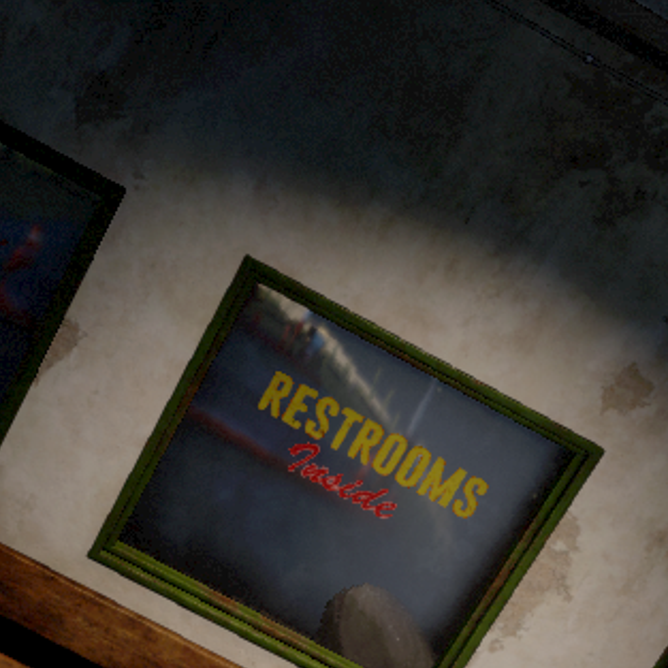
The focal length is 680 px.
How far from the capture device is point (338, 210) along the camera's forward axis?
2782 millimetres

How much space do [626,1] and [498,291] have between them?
121cm

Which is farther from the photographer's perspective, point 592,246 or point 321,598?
point 321,598

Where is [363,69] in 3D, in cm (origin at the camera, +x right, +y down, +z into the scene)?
(12, -106, 259)

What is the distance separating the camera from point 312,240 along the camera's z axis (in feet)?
9.29

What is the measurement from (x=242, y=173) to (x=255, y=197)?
0.11 metres

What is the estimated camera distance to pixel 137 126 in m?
2.76

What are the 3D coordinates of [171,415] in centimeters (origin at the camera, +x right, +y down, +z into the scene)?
(-69, 32, 310)

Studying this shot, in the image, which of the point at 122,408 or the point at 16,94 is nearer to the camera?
the point at 16,94

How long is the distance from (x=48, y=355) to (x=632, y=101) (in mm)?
2677

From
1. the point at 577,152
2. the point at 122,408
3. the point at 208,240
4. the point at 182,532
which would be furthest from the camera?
the point at 182,532

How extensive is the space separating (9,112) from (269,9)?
116 centimetres

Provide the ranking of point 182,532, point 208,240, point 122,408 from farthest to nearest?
point 182,532
point 122,408
point 208,240

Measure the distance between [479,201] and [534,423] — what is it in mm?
978

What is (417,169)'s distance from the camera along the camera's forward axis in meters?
2.70

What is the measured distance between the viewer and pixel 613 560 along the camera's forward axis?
3.14 metres

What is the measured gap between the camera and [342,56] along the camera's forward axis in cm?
259

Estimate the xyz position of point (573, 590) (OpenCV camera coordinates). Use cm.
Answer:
(107, 111, 321)

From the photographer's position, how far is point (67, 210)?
9.68 feet

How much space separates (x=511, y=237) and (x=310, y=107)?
979 mm

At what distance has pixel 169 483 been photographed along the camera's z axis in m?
3.30

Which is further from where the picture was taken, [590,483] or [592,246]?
[590,483]

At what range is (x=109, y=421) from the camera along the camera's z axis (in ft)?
10.4
